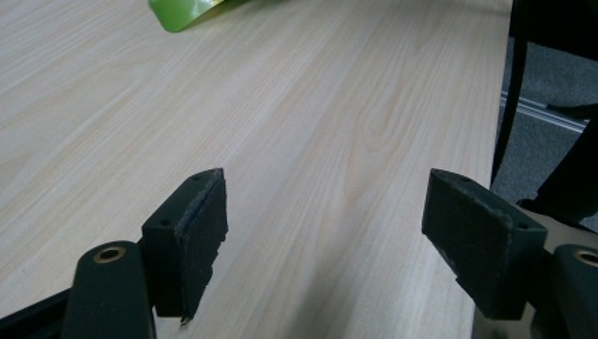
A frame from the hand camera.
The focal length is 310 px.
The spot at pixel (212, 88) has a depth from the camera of 8.0 in.
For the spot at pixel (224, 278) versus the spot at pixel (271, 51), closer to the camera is the spot at pixel (224, 278).
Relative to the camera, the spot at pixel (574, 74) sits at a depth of 50.0 in.
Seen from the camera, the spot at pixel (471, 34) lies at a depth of 10.2 in.
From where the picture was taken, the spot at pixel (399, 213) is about 6.3 in away.
